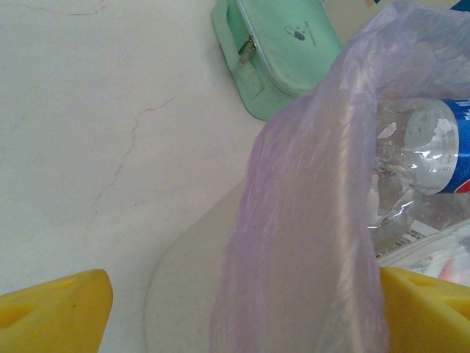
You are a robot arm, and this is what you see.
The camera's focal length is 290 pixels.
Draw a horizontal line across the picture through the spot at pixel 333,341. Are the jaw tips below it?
No.
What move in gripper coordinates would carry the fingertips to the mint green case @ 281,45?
The gripper should go 0.069 m to the right, 0.060 m up and 0.433 m forward.
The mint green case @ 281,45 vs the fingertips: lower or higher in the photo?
The mint green case @ 281,45 is higher in the photo.
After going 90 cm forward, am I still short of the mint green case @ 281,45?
No.
